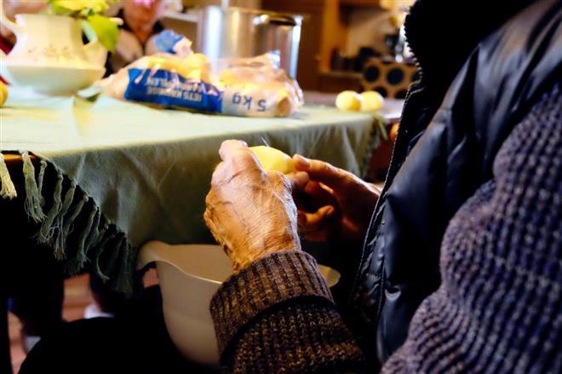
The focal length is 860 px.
the point at (358, 211) depth from viewpoint (cm): 121.5
foreground pick, the metal pot vs the peeled potato at (273, 159): peeled potato
the white ceramic bowl at (195, 293) depth (cm): 101.7
camera range to the knitted cuff (cm): 88.0
lens-to-point at (163, 158) distance (cm): 105.6
viewer distance to the point at (108, 182) (cm): 99.2
the point at (57, 153) depth from viewpoint (cm): 93.9
the knitted cuff at (264, 290) to the point at (358, 211) straight line (cm): 36.5
